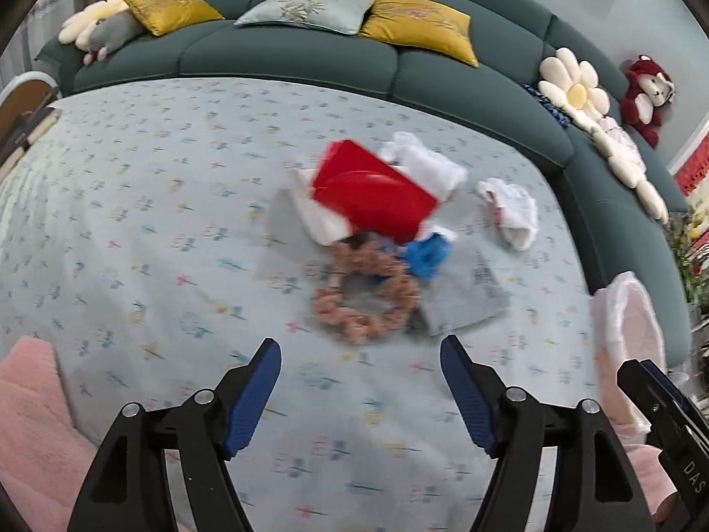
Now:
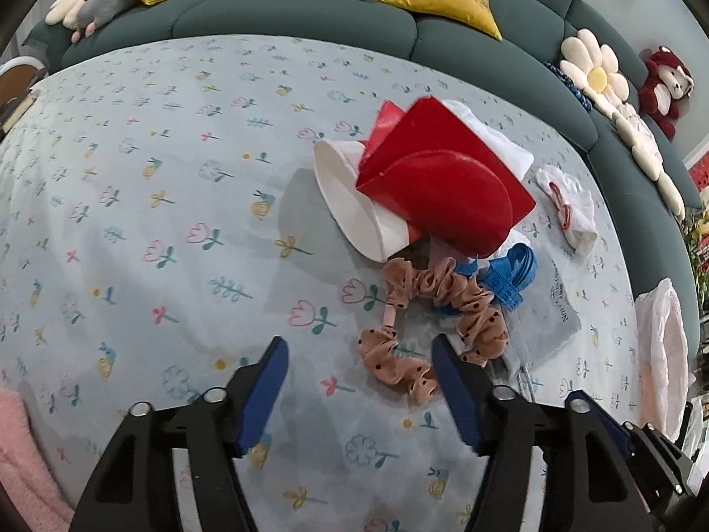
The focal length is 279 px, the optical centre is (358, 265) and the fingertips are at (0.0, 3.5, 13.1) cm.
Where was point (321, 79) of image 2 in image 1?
[302, 120]
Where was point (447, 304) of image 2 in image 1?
[373, 273]
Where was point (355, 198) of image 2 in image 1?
[314, 206]
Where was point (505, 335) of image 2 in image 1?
[415, 293]
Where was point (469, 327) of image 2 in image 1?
[388, 286]
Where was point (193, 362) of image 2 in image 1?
[202, 309]
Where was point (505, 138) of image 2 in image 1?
[443, 158]
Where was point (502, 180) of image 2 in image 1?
[405, 188]
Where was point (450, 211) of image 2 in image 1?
[372, 211]
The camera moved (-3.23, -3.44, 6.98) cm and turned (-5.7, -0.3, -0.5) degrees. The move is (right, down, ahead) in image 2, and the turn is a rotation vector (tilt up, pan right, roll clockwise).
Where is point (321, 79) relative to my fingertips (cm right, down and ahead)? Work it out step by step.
Match in image 1: (302, 120)
Lens distortion: too large to triangulate
Depth by eye ≈ 23.2 cm
Right of the camera ≈ -3.7 cm
Down from the camera ≈ -18.5 cm
From the fingertips = (right, down, depth) − fingertips = (-3.7, -18.5, 23.2) − (0.0, 3.5, 13.1) = (-3.7, -22.0, 10.1) cm
Between the fingers? no
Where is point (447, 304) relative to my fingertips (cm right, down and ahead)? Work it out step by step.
Match in image 1: (373, 273)
Lens distortion: small
Without the rotation = (373, 273) rotated by (5.7, 0.3, 0.5) degrees = (375, 245)
Disparity in x = 375 − 447 = -72 px
Pixels from centre = 375 − 358 = 17 px
Depth = (focal length × move right − pixels from centre × move ahead) ÷ disparity = (279 × (-3.23) − 17 × 6.98) ÷ (-72) = (-901.17 − 118.66) ÷ (-72) = -1019.83 ÷ (-72) = 14.2 cm
Right of the camera ≈ 4.7 cm
Down from the camera ≈ 2.0 cm
From the fingertips = (right, down, depth) − fingertips = (4.7, 2.0, 14.2) − (0.0, 3.5, 13.1) = (4.7, -1.5, 1.1) cm
Between the fingers? maybe
